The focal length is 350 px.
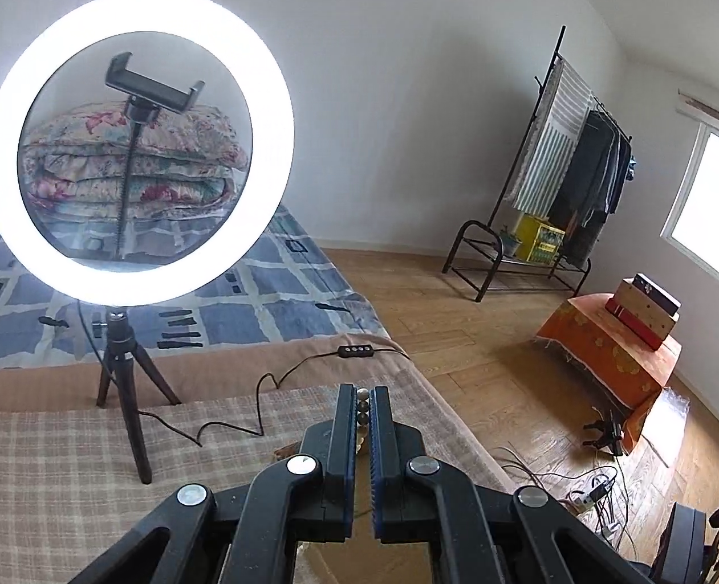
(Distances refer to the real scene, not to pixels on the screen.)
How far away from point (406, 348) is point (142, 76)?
1.233 m

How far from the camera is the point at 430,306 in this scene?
1.660 m

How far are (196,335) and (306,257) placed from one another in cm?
46.7

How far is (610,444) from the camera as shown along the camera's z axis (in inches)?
39.69

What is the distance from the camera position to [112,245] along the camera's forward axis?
24.8 cm

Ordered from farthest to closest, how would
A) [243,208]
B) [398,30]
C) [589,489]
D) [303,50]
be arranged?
[398,30] → [303,50] → [589,489] → [243,208]

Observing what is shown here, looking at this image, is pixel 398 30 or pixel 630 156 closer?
pixel 398 30

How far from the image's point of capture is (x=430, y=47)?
4.746ft

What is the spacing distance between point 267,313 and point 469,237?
1777mm

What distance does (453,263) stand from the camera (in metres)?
2.221

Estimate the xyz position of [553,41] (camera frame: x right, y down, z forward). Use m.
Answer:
(1.333, -1.750, 1.692)

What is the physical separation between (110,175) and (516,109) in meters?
2.226

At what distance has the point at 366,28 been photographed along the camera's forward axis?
127.3 cm

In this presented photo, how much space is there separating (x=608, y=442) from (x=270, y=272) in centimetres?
133.0

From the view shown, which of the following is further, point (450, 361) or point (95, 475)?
point (450, 361)

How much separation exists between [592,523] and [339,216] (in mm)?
1752

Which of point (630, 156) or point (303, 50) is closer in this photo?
point (303, 50)

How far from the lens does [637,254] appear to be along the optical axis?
2402 mm

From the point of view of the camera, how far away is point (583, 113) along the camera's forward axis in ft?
5.421

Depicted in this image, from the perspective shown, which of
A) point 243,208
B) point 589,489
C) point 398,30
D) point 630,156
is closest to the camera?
point 243,208

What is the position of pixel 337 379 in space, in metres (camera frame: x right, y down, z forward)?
(-0.037, 0.144, 0.569)

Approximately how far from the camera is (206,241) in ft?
0.886

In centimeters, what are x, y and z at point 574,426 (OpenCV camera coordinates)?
(86.5, 53.0, 114.7)
